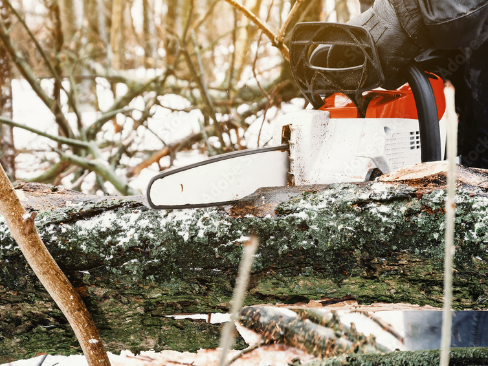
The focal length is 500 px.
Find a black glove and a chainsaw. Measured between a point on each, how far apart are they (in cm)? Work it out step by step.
Black glove: pixel (382, 39), depth: about 70.3 cm
Chainsaw: pixel (325, 129), depth: about 71.5 cm
Gap across the image: about 15.0 cm
Depth gap = 71.5 - 70.3 = 1.2 cm
Total distance = sqrt(gap across the image^2 + depth gap^2) = sqrt(15.0^2 + 1.2^2) = 15.0 cm
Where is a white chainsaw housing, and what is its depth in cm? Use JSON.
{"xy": [347, 146], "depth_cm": 70.5}
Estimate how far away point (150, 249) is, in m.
0.556
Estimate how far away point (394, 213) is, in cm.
52.6
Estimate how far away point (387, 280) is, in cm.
54.2
